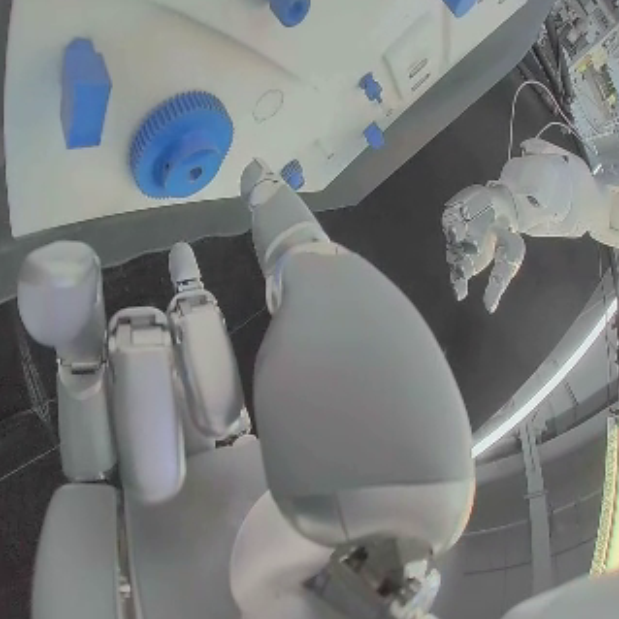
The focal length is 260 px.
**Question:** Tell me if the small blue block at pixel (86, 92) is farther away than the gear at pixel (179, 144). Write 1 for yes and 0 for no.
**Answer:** 0

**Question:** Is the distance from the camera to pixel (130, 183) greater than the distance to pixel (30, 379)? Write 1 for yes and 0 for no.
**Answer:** 0

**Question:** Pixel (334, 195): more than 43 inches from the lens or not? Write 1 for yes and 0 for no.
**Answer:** 0

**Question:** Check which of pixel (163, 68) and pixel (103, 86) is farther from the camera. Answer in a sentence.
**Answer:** Pixel (163, 68) is further away.

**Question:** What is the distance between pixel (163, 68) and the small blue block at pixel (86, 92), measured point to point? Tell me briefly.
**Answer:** Estimated: 1.9 inches.

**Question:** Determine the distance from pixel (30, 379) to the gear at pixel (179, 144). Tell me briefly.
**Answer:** 25.6 inches

